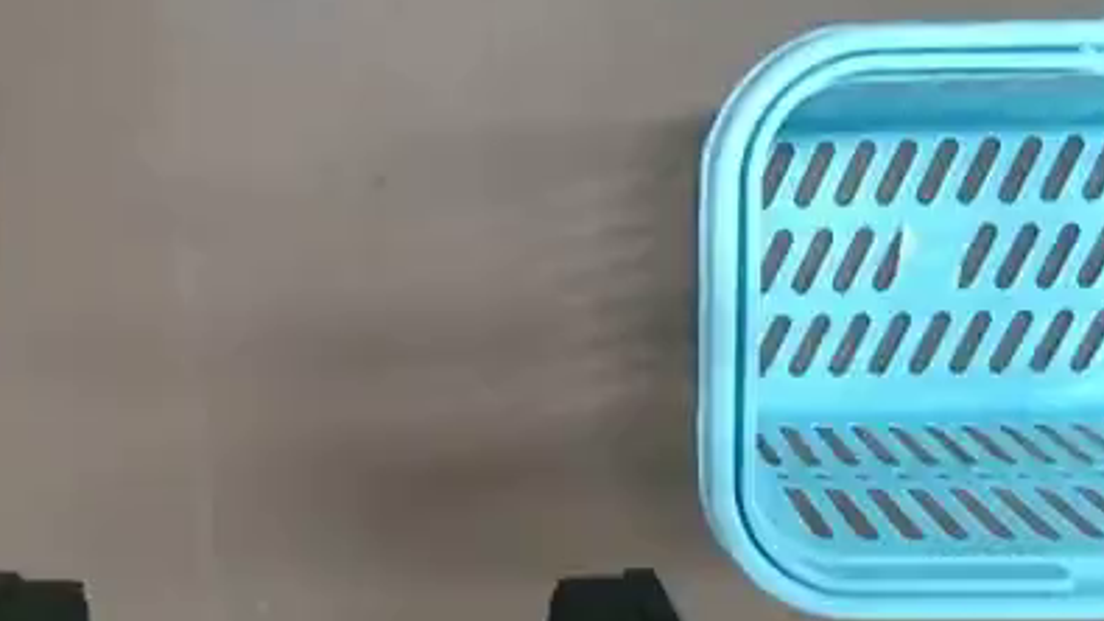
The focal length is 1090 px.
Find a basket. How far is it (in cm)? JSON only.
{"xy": [990, 241], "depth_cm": 58.0}
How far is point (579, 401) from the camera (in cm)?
60.7
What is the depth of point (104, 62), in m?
0.591
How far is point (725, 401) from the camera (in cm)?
42.1
